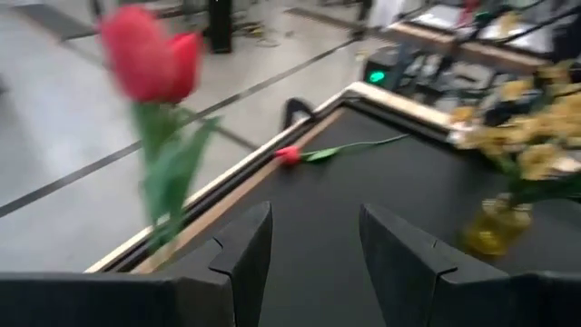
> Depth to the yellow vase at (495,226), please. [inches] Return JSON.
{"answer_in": 17.4}
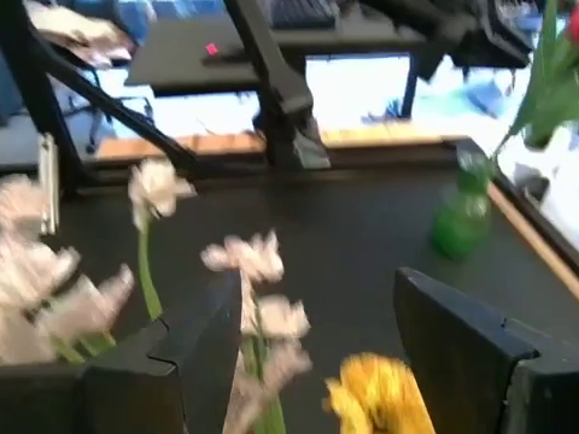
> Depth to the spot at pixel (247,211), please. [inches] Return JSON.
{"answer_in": 24.7}
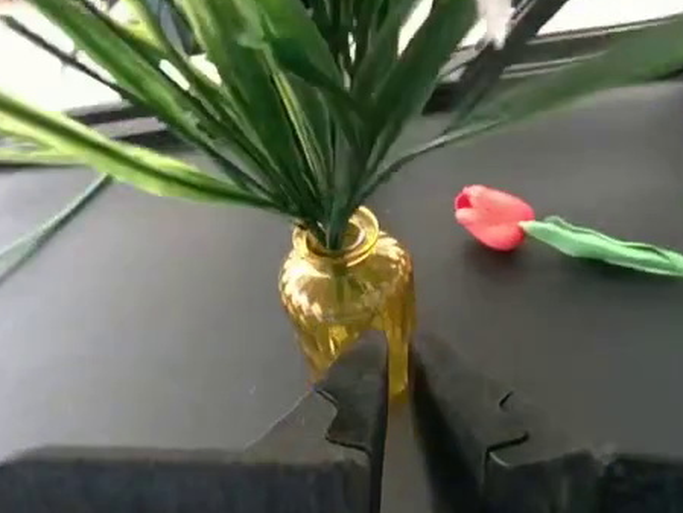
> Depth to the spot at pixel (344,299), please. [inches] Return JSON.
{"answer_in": 7.2}
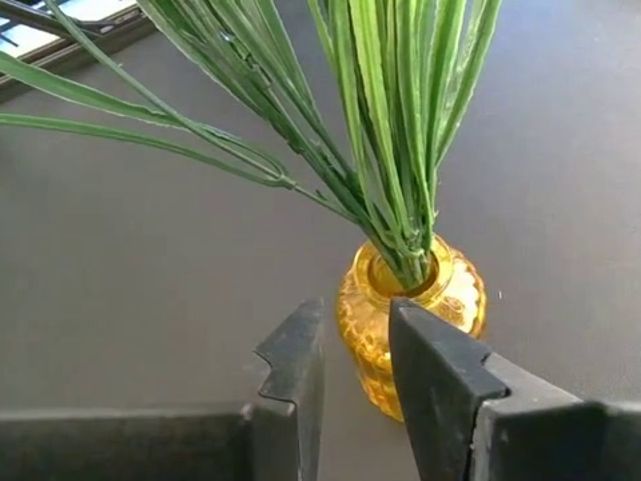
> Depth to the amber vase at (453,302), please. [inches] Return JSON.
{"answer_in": 6.1}
